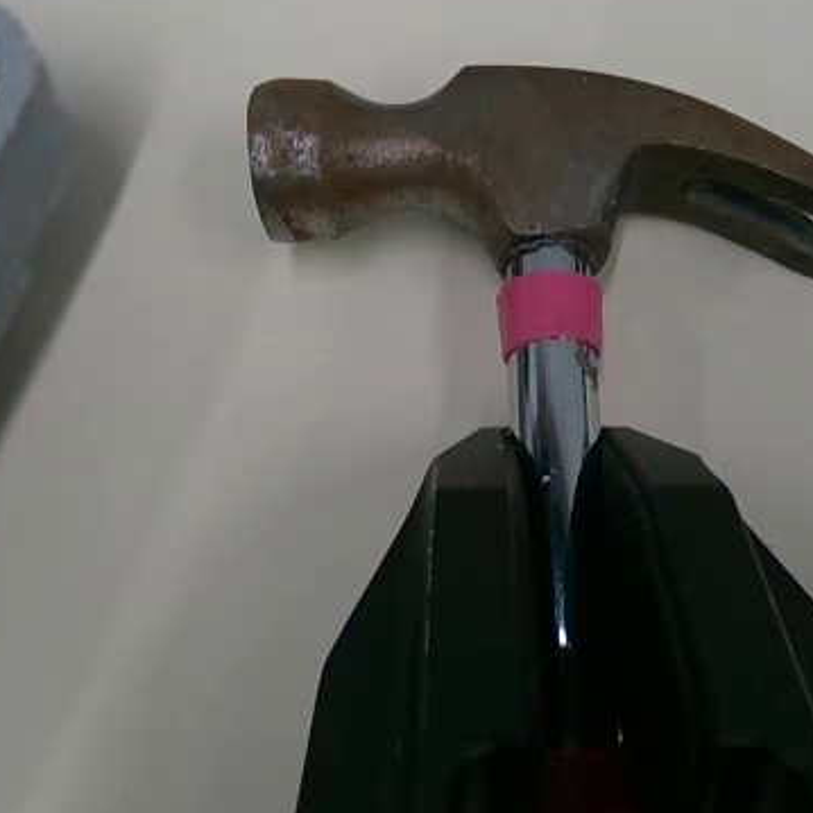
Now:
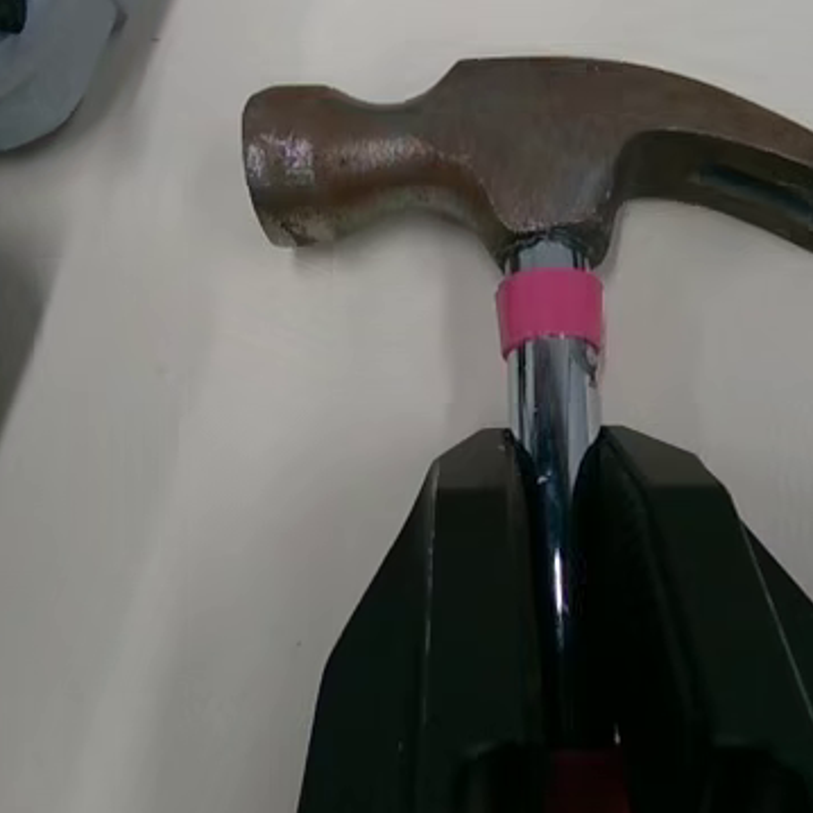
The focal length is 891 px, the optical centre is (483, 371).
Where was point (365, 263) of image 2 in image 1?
moved
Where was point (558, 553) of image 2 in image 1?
moved
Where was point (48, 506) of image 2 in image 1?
out of view
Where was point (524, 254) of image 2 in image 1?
moved
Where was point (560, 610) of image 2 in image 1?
moved
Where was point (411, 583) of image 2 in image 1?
on the gripper
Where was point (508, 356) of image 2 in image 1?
moved
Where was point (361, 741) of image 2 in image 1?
on the gripper
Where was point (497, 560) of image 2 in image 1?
on the gripper
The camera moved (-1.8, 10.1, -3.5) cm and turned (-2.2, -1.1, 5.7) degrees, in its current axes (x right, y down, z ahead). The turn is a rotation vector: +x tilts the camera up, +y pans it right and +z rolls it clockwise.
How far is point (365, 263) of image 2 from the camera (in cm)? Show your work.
Same point in image 1: it moved, so can't triangulate
Depth by eye ≈ 11.5 cm
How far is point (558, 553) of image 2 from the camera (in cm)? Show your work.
Same point in image 1: it moved, so can't triangulate
Depth by eye ≈ 9.0 cm
